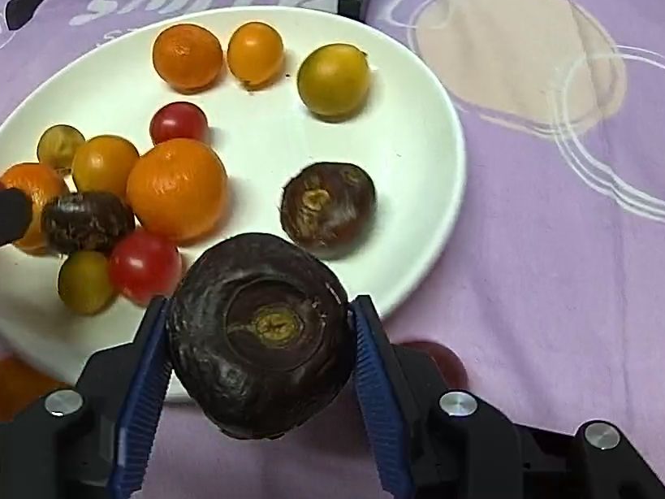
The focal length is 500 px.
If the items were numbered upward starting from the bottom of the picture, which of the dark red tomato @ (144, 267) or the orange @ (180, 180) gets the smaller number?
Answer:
the dark red tomato
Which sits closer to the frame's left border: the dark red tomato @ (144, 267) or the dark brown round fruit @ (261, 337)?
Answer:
the dark red tomato
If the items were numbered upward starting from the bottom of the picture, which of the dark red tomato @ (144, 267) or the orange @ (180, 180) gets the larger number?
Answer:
the orange
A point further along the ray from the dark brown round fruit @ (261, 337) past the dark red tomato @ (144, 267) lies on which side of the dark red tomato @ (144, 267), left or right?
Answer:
left
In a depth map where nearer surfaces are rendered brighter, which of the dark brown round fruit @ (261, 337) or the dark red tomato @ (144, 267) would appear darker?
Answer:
the dark red tomato
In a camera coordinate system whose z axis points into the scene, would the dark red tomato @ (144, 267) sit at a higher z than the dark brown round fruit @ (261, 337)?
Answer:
yes
